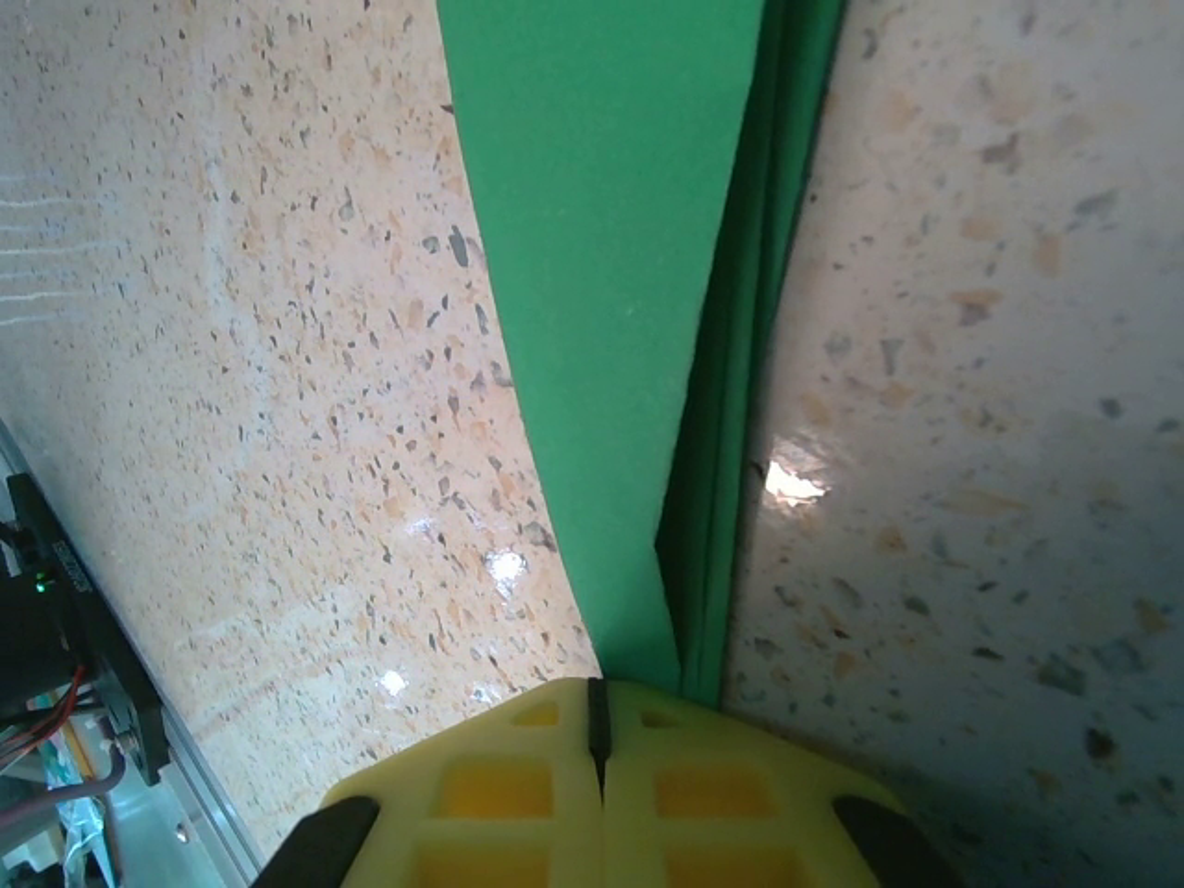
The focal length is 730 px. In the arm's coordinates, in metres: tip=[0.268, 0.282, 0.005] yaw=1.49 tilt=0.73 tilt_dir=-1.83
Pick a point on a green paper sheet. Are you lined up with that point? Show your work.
Green paper sheet: at (635, 134)
Going straight down, the gripper lands at: (617, 711)
Error right in the picture ≈ 0.005 m
Error up in the picture ≈ 0.069 m
Picture right, in the arm's axes = (cos(yaw), sin(yaw)) = (cos(1.49), sin(1.49)) = (0.081, 0.997)
Picture up, in the arm's axes = (-sin(yaw), cos(yaw)) = (-0.997, 0.081)
Move = error right × picture right + error up × picture up = 0.005 × (0.081, 0.997) + 0.069 × (-0.997, 0.081) = (-0.068, 0.011) m
New position = tip + move = (0.268, 0.282) + (-0.068, 0.011) = (0.200, 0.293) m
Length of the move = √((-0.068)² + 0.011²) = 0.069 m
Lined up (within 0.02 m)? 0.069 ≥ 0.02, so no
